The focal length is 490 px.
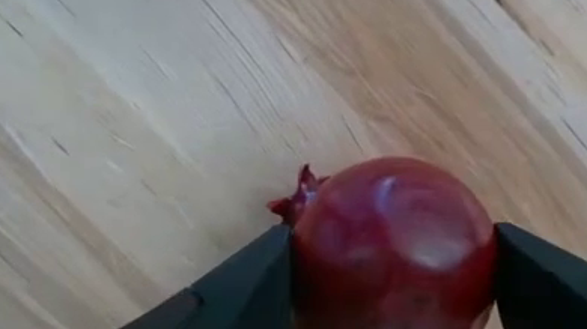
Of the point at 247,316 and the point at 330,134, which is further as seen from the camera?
the point at 330,134

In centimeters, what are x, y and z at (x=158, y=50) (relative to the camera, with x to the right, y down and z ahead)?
(-3.5, -3.1, 13.6)

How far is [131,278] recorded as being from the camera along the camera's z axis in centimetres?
15.2

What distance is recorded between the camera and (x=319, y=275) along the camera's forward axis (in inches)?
3.91

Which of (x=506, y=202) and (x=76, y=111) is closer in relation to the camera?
(x=506, y=202)

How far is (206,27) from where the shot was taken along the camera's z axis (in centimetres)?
13.2

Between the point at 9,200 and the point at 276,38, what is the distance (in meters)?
0.094

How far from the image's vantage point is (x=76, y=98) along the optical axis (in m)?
0.144

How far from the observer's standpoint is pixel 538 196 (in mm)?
121

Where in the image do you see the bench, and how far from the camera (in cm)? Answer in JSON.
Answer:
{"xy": [134, 84], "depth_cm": 13.9}

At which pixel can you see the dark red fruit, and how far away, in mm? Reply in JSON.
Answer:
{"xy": [392, 265], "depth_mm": 94}

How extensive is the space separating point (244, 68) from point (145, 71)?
28 millimetres

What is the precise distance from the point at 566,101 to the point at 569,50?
0.041 ft

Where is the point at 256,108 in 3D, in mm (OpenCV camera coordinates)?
(-9, -15, 133)

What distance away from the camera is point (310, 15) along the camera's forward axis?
0.125 meters

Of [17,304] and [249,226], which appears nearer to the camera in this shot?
[249,226]

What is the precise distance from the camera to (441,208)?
9.8 cm

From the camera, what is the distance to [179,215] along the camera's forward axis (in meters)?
0.145

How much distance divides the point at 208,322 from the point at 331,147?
73 mm
